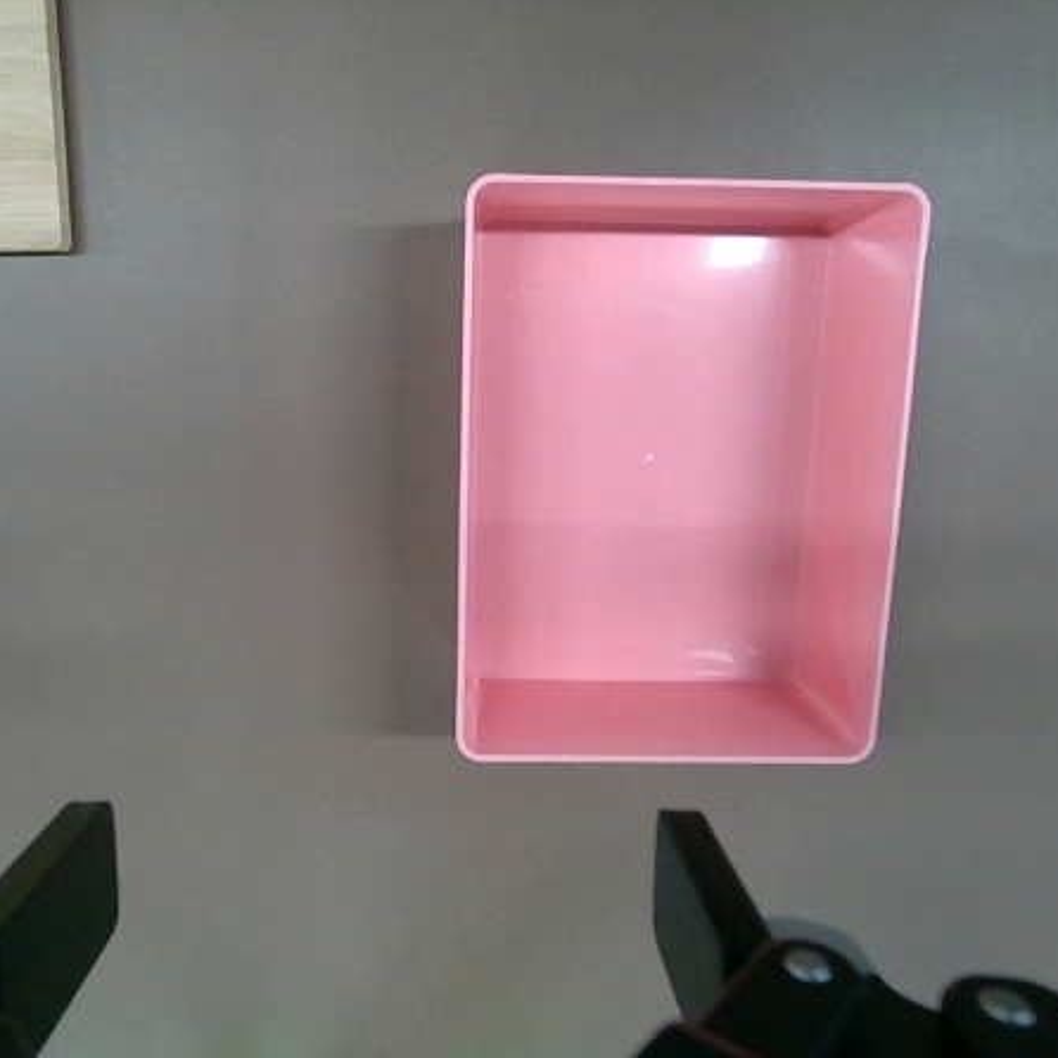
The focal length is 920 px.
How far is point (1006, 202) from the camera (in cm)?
56.8
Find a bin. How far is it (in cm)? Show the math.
Location: (874, 466)
Edge pixels: (684, 760), (698, 184)
Size in pixels = √((698 - 684)² + (760 - 184)²) = 576 px
True size ≈ 32.1 cm
Distance = focal length · true size / size in pixels = 920 · 32.1 / 576 = 51.3 cm
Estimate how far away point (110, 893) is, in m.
0.15
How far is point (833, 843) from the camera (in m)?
0.64
